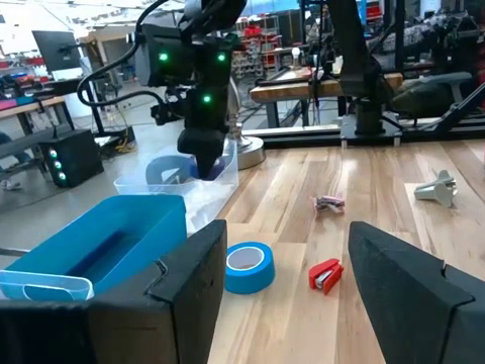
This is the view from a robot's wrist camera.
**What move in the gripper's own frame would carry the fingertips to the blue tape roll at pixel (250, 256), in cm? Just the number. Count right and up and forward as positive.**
(-2.3, -15.1, 23.2)

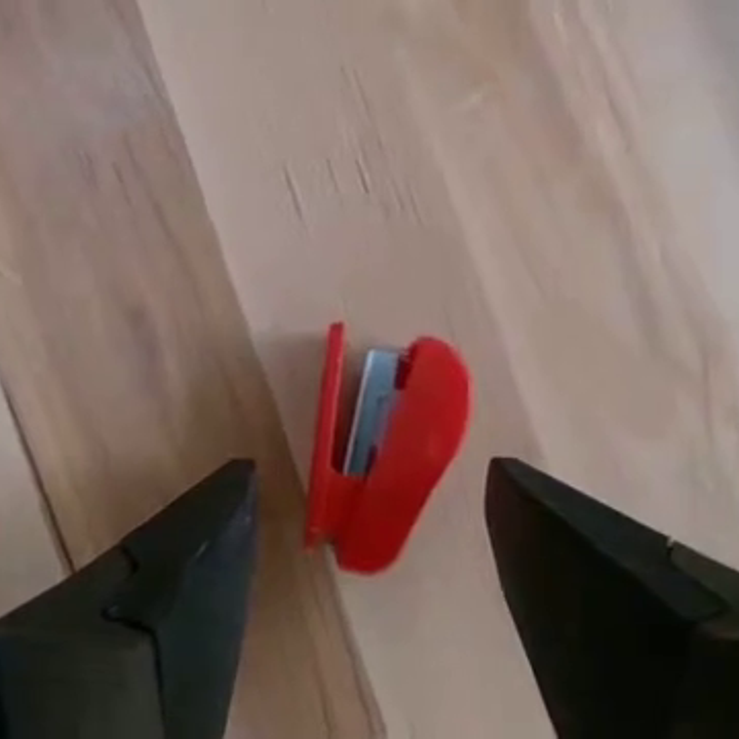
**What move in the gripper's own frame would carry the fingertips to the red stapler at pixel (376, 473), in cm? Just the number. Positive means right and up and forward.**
(-0.2, 0.6, -0.8)

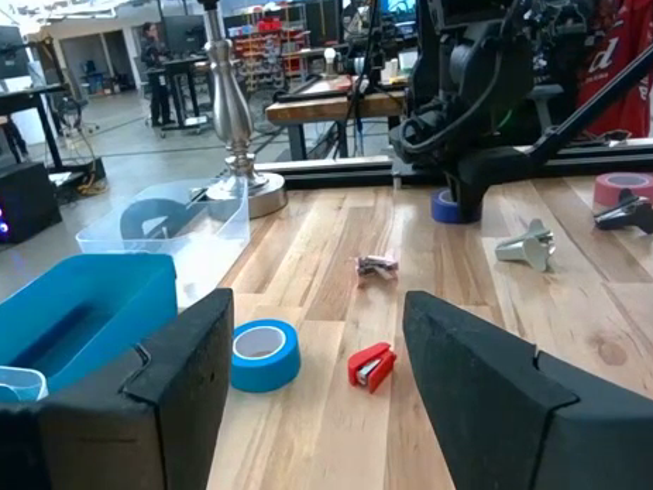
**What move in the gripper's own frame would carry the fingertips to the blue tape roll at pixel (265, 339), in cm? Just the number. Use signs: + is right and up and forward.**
(-2.3, -15.1, 23.2)

